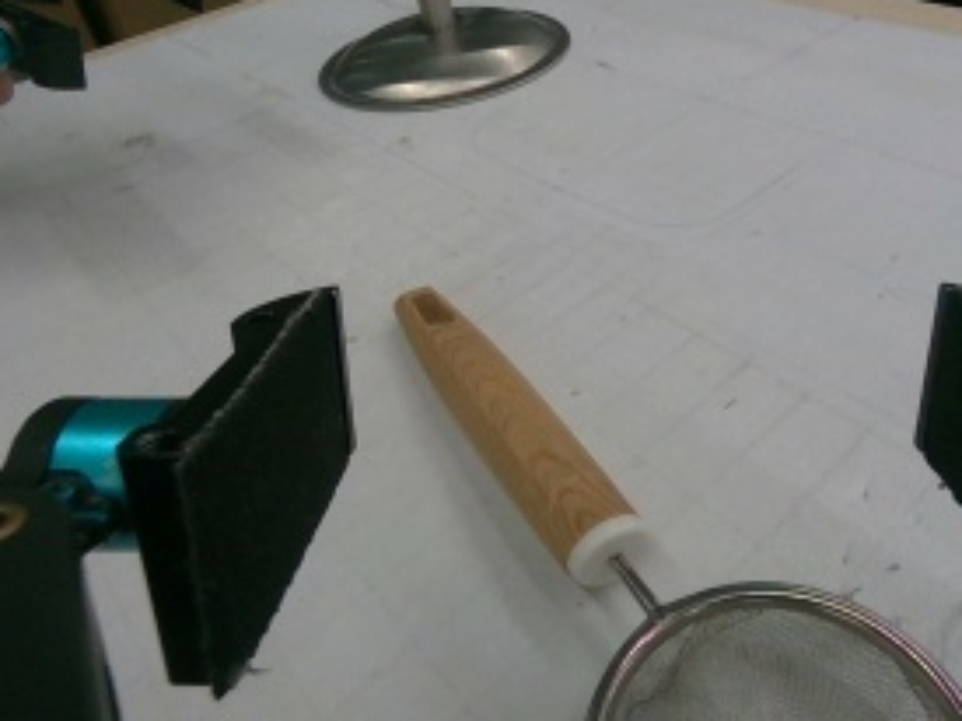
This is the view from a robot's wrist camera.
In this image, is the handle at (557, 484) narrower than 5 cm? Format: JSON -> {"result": true}
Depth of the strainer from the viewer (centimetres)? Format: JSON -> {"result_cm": 15.5}
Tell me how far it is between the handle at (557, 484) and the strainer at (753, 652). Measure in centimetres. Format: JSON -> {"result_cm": 5.3}
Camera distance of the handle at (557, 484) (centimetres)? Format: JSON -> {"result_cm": 17.2}
